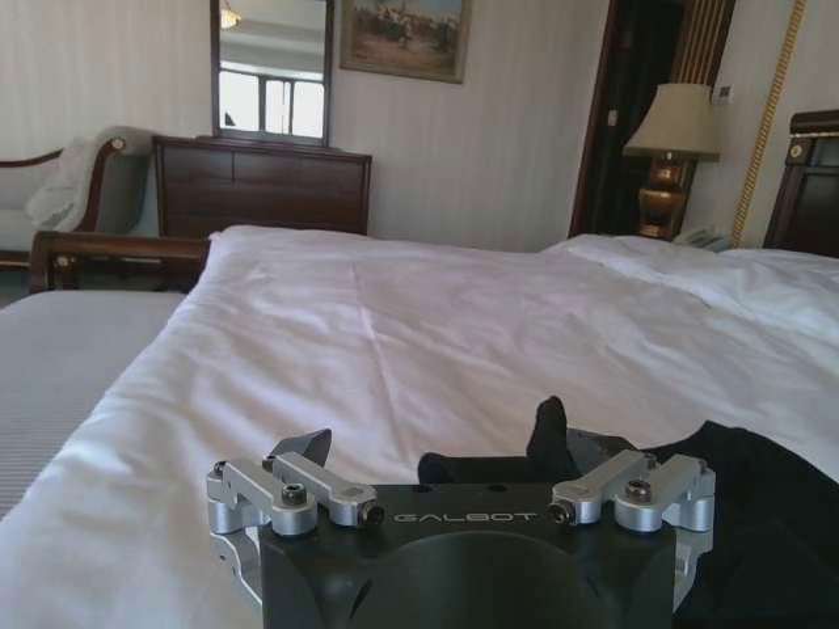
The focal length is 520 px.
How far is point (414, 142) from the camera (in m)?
3.408
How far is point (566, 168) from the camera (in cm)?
369.4
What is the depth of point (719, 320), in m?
1.006
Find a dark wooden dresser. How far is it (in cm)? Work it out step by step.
Pixel: (216, 184)
Edges: (157, 186), (369, 186)
Size in pixels = 369 − 157 = 212 px
Physical size ≈ 112.9 cm
Depth = focal length × physical size / size in pixels = 520 × 112.9 / 212 = 276.9 cm
